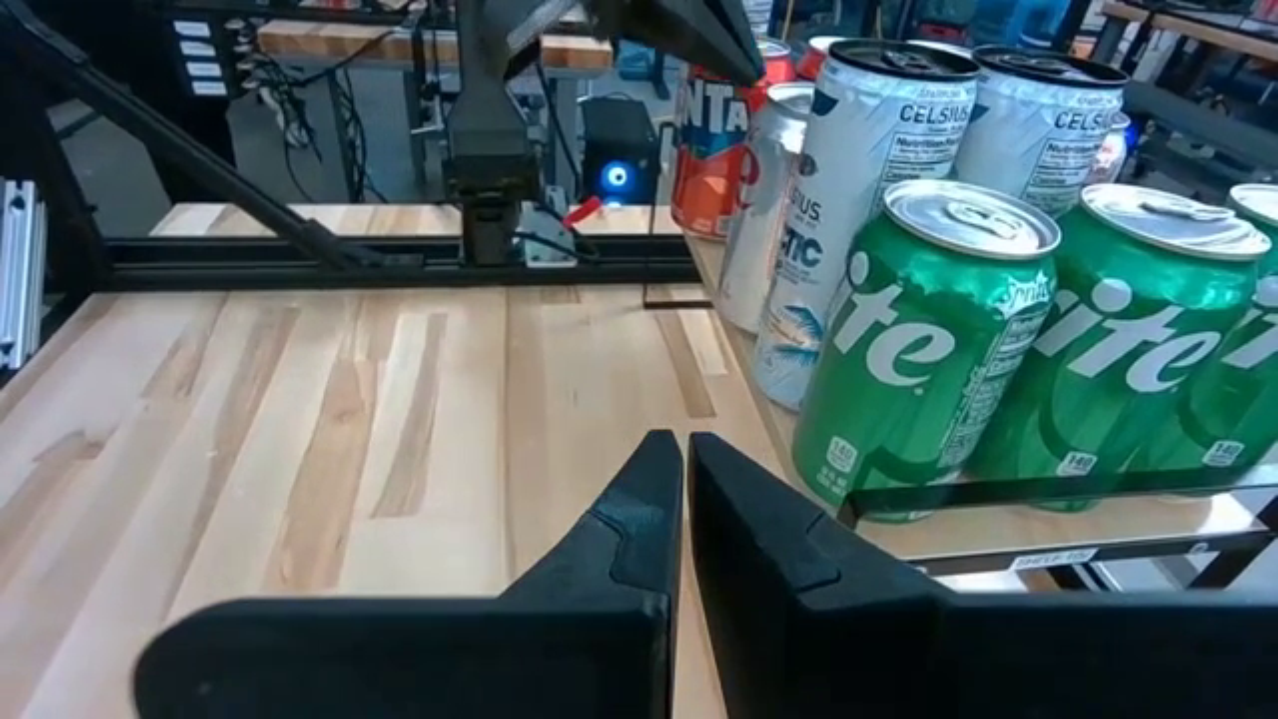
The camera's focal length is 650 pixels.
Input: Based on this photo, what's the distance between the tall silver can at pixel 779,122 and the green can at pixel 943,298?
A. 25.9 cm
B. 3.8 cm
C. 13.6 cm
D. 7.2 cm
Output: C.
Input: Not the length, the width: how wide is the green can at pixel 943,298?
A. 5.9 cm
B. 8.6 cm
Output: A.
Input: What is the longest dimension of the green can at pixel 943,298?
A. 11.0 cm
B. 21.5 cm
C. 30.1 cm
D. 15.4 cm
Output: A.
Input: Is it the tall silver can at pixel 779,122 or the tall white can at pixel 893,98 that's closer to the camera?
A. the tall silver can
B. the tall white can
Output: B.
